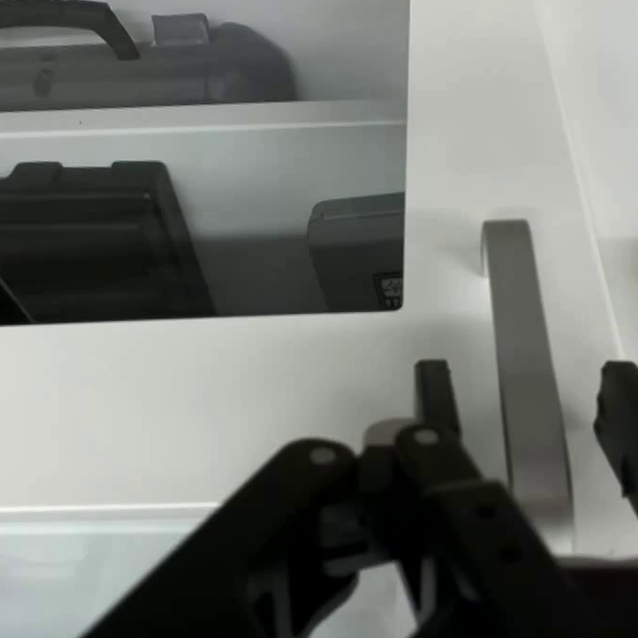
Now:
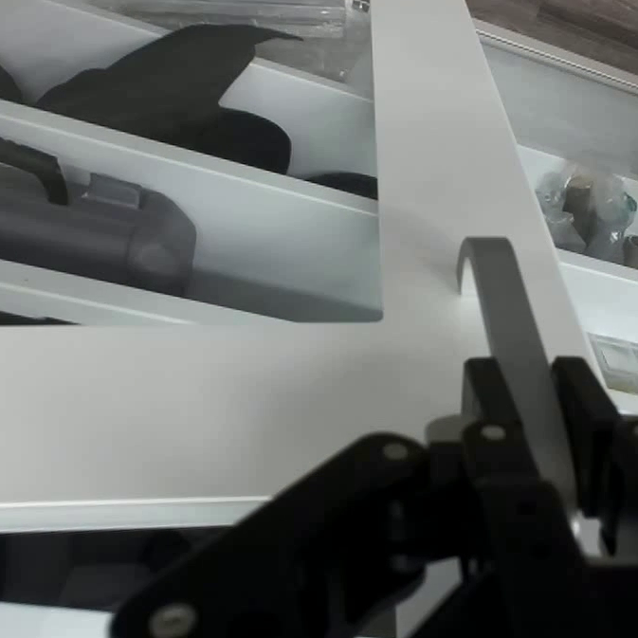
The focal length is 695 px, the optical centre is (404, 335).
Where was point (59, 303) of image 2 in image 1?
[125, 139]
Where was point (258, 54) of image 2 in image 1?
out of view
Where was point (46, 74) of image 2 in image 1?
out of view
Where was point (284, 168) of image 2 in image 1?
out of view
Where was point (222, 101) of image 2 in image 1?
out of view
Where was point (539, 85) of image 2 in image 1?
out of view
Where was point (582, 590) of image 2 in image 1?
on the gripper
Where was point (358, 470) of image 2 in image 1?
on the gripper
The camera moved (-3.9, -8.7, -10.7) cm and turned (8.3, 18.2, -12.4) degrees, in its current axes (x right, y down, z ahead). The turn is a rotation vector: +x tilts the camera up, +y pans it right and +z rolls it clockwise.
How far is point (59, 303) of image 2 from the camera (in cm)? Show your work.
In image 1: (125, 139)
Lens distortion: small
Without the rotation = (125, 139) rotated by (-8.3, -18.2, 12.4) degrees = (-109, 128)
Parallax in y = 128 − 303 = -175 px
Pixels from centre = 128 − 335 = -207 px
Depth = (focal length × move down − pixels from centre × move ahead) ÷ parallax = (695 × (-8.7) − (-207) × (-10.7)) ÷ (-175) = (-6046.5 − 2214.9) ÷ (-175) = -8261.4 ÷ (-175) = 47.2 cm
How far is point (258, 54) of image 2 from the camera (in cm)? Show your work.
In image 1: out of view, so can't triangulate
Estimated depth ≈ 87.8 cm
